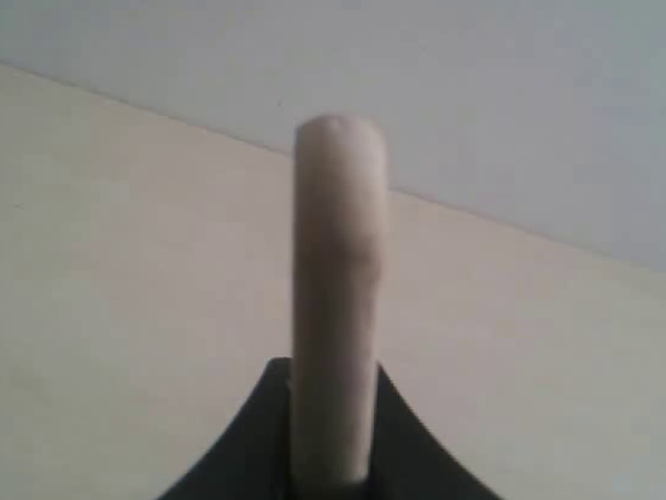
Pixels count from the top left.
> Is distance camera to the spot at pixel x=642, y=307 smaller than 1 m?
Yes.
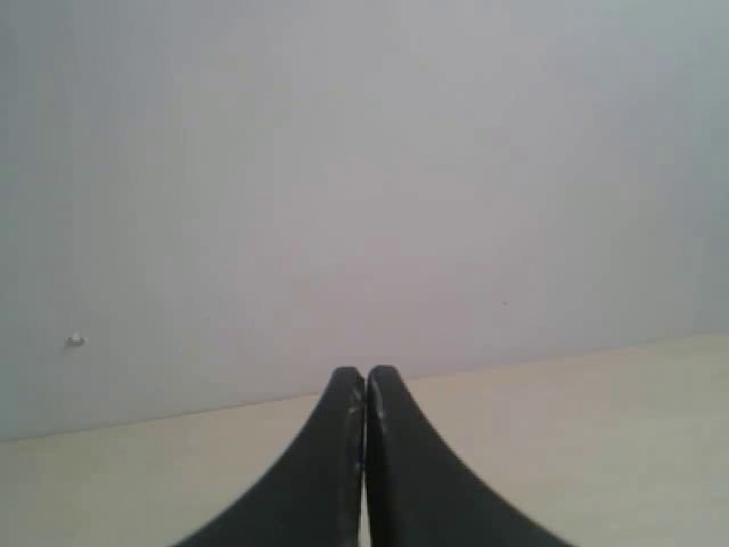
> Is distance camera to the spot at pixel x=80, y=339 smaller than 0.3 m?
No.
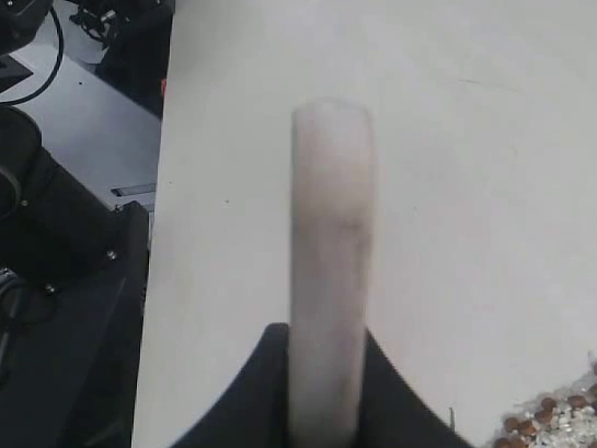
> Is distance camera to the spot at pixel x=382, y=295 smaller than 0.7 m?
Yes.
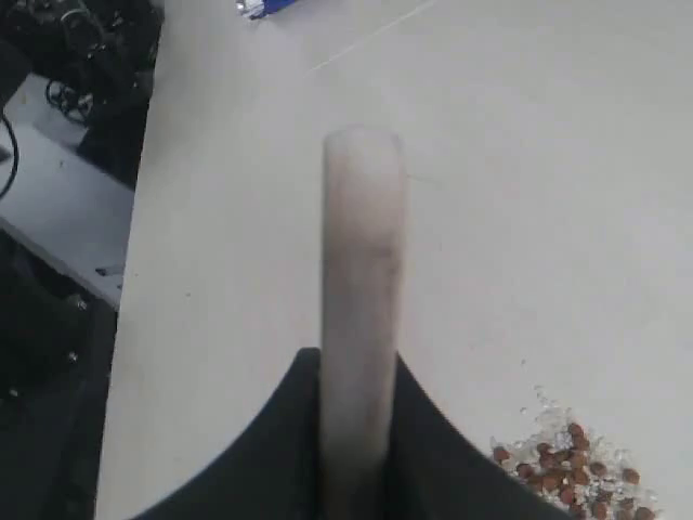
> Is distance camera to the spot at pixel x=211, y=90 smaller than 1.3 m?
Yes.
